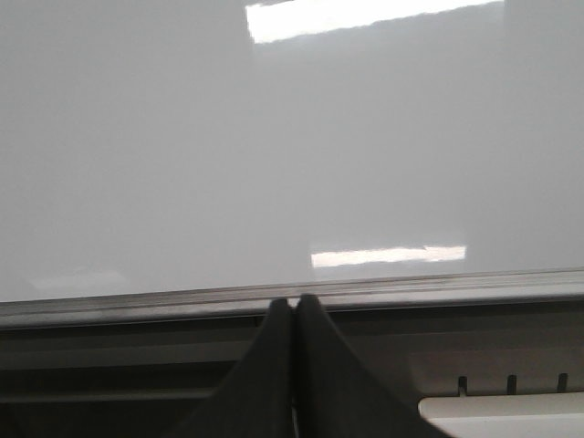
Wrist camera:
the surface at 439,85 camera distance: 12.3 inches
the surface at 5,344 depth: 14.7 inches
3D dist the surface at 52,235 to the surface at 5,344: 4.0 inches
lens-to-surface at 255,153 distance: 13.3 inches
the surface at 314,281 depth (from camera): 12.8 inches
extra depth of the surface at 52,235 over the surface at 486,34: 2.3 inches
the surface at 255,153 → the surface at 486,34 length: 7.1 inches
